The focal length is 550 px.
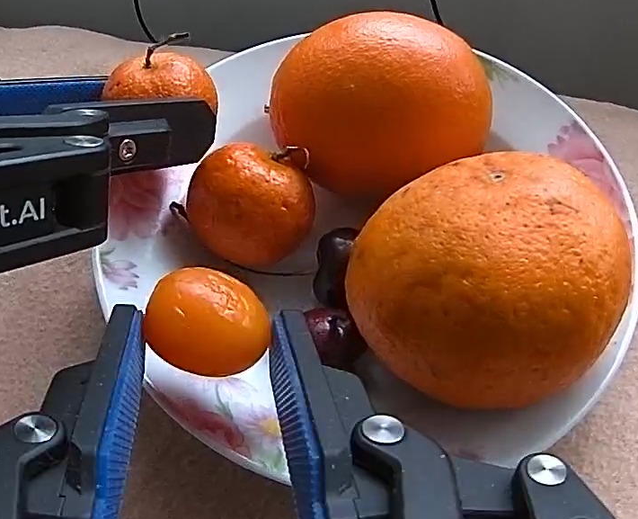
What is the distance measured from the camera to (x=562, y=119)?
0.19 meters

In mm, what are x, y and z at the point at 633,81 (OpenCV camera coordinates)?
(246, -121, 358)

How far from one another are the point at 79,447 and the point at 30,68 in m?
0.25

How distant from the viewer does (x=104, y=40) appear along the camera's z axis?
0.27 metres

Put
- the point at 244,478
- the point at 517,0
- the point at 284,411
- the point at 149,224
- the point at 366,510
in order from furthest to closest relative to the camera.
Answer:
the point at 517,0 > the point at 149,224 > the point at 244,478 > the point at 284,411 > the point at 366,510

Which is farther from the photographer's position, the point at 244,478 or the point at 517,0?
the point at 517,0

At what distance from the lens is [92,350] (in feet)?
0.56

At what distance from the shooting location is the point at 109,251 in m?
0.16

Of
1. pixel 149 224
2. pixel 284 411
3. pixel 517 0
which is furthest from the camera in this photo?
pixel 517 0

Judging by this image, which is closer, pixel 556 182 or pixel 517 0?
pixel 556 182

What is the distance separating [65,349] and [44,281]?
31 mm

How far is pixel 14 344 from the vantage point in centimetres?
17.0

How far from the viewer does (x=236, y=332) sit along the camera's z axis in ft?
0.37

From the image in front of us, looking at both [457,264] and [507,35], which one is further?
[507,35]

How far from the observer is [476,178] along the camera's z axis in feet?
0.42

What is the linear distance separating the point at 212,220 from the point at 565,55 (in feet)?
1.04

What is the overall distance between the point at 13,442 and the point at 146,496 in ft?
0.28

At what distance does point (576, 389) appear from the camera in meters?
0.13

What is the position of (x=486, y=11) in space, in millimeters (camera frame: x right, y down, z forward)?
(123, -164, 345)

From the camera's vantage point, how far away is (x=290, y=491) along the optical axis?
14.9 centimetres

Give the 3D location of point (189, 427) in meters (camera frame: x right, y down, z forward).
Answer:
(-0.029, 0.041, 0.126)

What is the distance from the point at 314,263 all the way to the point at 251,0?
0.28m

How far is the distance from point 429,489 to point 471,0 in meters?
0.35
